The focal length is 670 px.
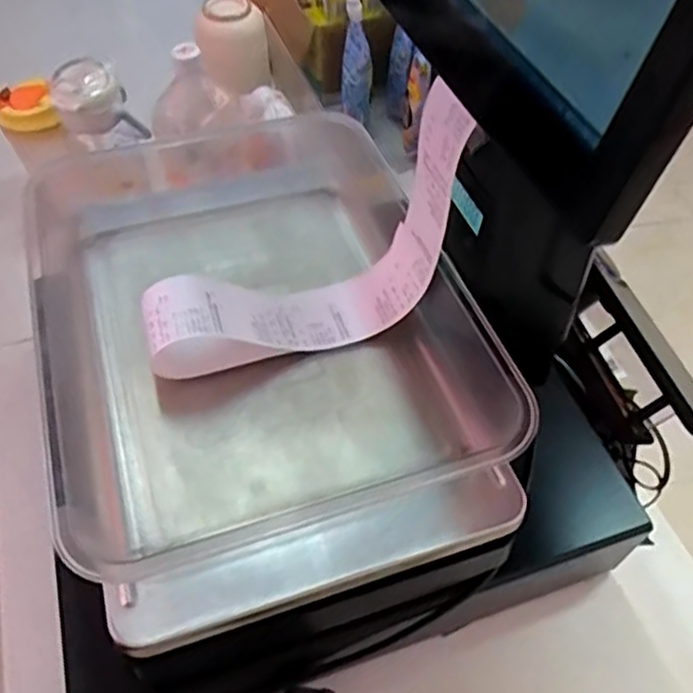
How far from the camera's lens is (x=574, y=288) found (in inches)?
17.36

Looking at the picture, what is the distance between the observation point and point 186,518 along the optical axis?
0.401m

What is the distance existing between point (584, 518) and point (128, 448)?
1.202ft

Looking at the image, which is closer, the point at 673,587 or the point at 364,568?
the point at 364,568

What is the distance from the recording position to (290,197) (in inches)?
22.92

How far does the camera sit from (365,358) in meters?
0.473

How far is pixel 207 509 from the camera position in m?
0.407

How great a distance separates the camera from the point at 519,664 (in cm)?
52.2

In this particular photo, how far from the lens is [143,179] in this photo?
0.695 meters

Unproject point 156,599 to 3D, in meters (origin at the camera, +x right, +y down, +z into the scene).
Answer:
(-0.107, 0.143, 0.379)

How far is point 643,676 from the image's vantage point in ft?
1.698

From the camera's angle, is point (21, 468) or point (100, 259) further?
point (21, 468)

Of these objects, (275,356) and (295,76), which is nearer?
(275,356)

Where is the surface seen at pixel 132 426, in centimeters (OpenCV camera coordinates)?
(-14.2, 5.4, 44.6)

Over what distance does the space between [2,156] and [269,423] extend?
52.0cm

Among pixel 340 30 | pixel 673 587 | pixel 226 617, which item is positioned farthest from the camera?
pixel 340 30

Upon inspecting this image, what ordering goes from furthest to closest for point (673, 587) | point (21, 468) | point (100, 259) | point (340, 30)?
point (340, 30) > point (673, 587) > point (21, 468) > point (100, 259)

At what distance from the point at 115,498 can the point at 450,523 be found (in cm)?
20.5

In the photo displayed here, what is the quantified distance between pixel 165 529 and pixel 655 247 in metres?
1.734

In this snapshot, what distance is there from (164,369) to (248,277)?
11.1 cm

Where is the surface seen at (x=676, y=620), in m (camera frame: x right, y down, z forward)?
(0.346, 0.287, 0.701)

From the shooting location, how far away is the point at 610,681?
516mm

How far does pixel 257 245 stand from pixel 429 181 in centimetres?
16.5
